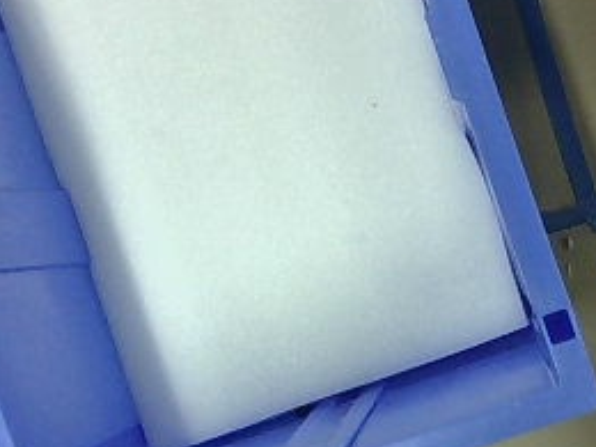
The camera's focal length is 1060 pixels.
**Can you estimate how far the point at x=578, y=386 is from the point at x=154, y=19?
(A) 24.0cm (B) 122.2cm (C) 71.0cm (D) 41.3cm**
(A) 24.0cm

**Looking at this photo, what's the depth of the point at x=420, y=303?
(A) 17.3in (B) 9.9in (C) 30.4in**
(A) 17.3in

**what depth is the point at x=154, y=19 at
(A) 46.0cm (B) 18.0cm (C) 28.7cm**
(A) 46.0cm

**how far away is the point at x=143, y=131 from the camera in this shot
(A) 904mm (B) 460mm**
(B) 460mm

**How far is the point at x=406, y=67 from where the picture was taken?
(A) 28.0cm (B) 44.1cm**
(B) 44.1cm

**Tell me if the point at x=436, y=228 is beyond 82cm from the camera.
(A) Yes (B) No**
(B) No

